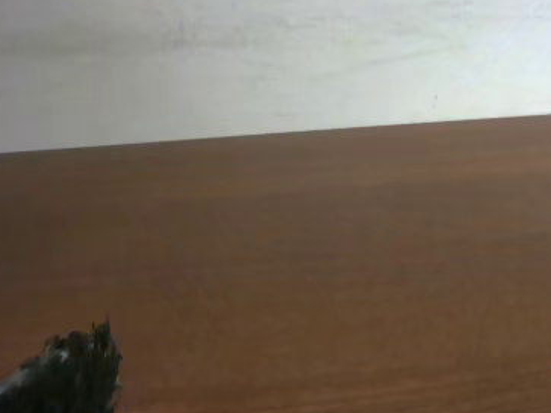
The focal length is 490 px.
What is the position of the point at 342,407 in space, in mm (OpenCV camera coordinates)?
(39, 115, 280)

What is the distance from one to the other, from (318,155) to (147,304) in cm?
26.3

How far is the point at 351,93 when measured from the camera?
1.949ft

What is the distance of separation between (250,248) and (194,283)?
5.6 centimetres

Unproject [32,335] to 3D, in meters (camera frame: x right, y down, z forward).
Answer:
(-0.167, 0.090, 0.375)

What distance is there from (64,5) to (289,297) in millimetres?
431

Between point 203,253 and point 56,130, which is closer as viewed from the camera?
point 203,253

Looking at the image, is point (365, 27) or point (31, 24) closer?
point (365, 27)

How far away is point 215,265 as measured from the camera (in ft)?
1.352

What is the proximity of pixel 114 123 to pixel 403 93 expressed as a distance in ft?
1.183

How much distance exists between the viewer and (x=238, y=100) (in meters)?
0.615

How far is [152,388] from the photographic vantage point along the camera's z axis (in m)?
0.316

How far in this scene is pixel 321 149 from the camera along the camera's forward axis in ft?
1.889

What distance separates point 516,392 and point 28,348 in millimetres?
319

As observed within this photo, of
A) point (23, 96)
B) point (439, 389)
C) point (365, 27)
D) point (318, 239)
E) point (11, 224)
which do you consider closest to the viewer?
point (439, 389)

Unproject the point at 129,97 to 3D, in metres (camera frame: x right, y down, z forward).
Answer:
(-0.173, -0.132, 0.626)

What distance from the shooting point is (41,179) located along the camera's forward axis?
595mm

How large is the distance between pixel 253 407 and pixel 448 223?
0.749 ft

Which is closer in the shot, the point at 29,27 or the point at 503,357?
the point at 503,357

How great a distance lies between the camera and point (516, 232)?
389 mm

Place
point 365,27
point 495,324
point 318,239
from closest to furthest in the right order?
point 495,324 < point 318,239 < point 365,27

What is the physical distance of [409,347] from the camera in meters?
0.308

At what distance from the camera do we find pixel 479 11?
1.730ft
